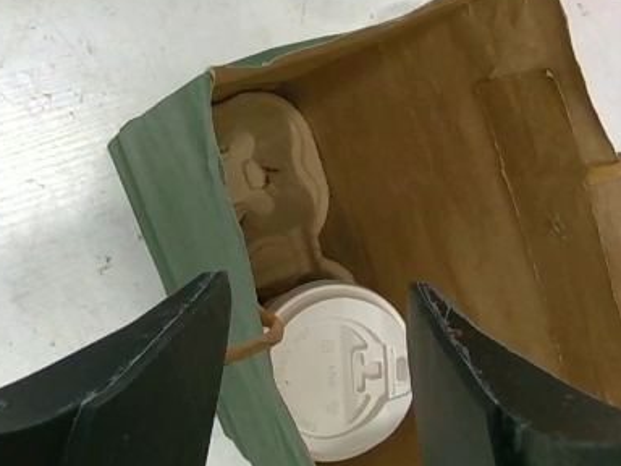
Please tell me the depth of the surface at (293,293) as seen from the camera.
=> 12.5 inches.
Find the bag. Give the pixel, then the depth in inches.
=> (469,178), 10.7 inches
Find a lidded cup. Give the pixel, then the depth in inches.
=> (340,372), 12.4 inches
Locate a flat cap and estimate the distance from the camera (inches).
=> Not in view.
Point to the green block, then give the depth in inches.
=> Not in the image.
